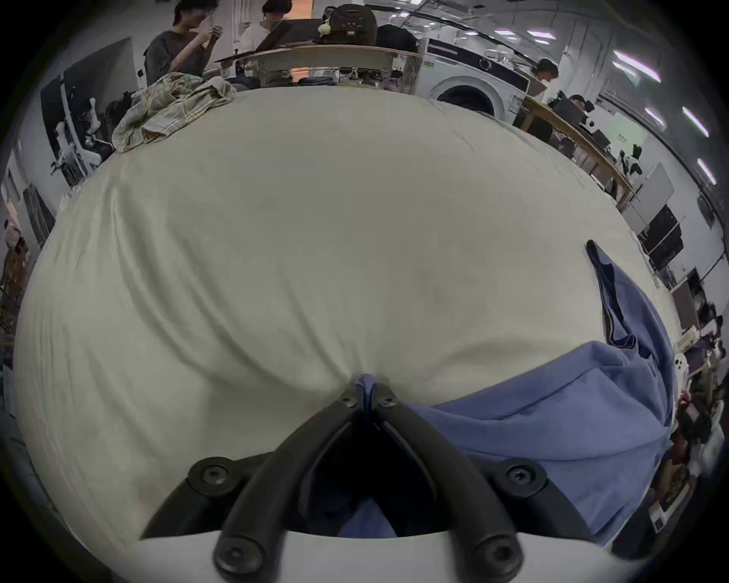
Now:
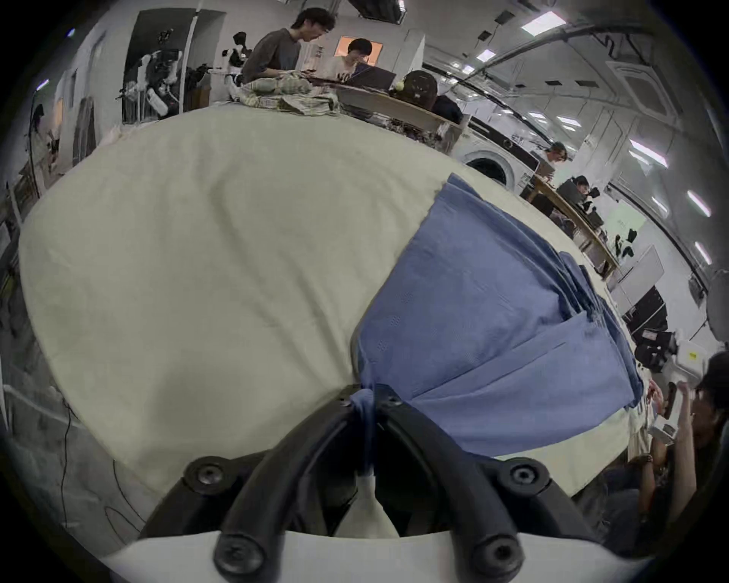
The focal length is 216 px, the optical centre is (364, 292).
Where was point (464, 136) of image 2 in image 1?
[428, 64]
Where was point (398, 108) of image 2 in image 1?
[337, 53]
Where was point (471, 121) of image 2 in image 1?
[431, 45]
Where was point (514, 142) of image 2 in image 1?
[492, 60]
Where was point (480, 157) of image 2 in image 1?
[454, 85]
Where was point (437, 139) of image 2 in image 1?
[397, 76]
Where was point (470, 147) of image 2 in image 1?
[439, 76]
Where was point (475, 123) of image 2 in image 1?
[438, 47]
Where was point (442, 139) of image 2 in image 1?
[402, 74]
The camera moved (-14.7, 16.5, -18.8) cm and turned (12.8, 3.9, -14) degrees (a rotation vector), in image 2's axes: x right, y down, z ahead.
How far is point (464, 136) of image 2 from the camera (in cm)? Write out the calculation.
Same point in image 1: (428, 64)
Lens distortion: too large to triangulate
Estimated depth: about 101.5 cm
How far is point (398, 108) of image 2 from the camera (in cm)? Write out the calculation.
Same point in image 1: (337, 53)
Lens distortion: too large to triangulate
Estimated depth: about 102.4 cm
